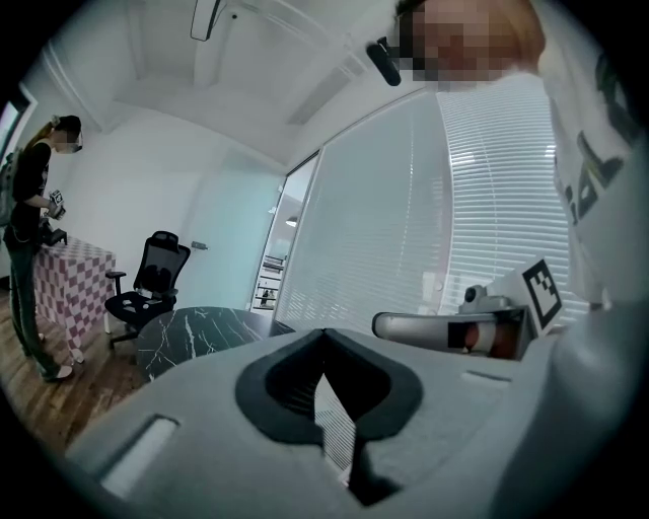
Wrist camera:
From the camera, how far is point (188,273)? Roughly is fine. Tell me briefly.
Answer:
The camera sees point (188,273) at a depth of 152cm.
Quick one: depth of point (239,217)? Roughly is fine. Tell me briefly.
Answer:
Point (239,217) sits 186cm from the camera.
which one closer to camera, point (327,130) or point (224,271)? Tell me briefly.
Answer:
The nearer to the camera, of point (327,130) and point (224,271), is point (327,130).
